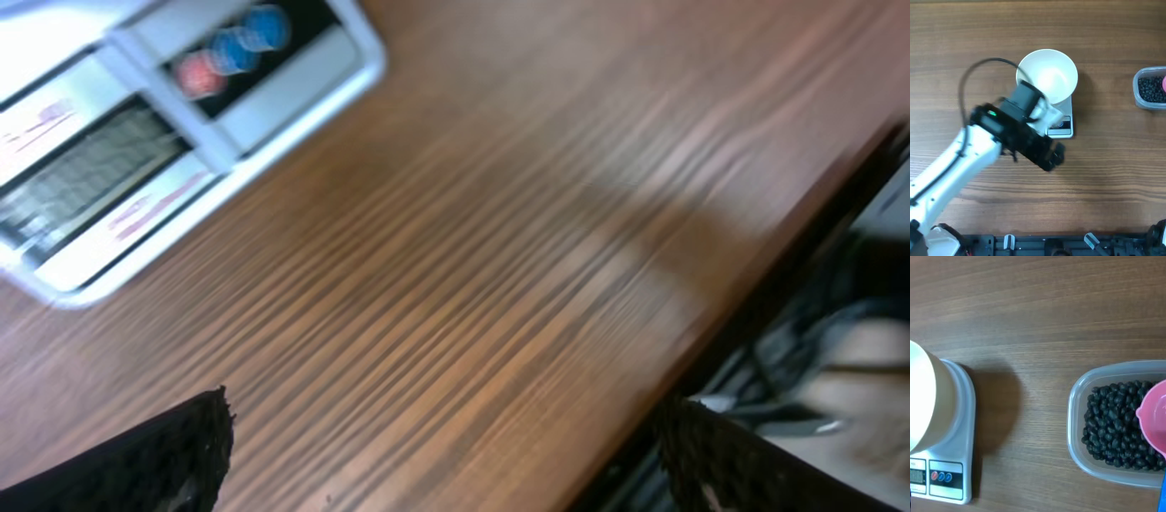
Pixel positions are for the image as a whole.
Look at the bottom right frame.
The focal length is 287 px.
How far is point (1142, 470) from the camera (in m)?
0.29
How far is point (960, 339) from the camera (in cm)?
48.1
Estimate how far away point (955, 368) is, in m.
0.44
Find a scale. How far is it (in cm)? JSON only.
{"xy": [950, 475], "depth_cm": 42.4}
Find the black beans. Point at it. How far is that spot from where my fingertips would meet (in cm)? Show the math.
Where the fingertips would meet: at (1048, 495), depth ≈ 9.5 cm
Black beans: at (1110, 431), depth ≈ 30.3 cm
Forward = object depth - fingertip depth = 30.3 - 9.5 = 20.8 cm
Right of the fingertips ≈ 6.4 cm
Down from the fingertips ≈ 0.8 cm
Total distance = √(forward² + right² + down²) = √(20.8² + 6.4² + 0.8²) = 21.8 cm
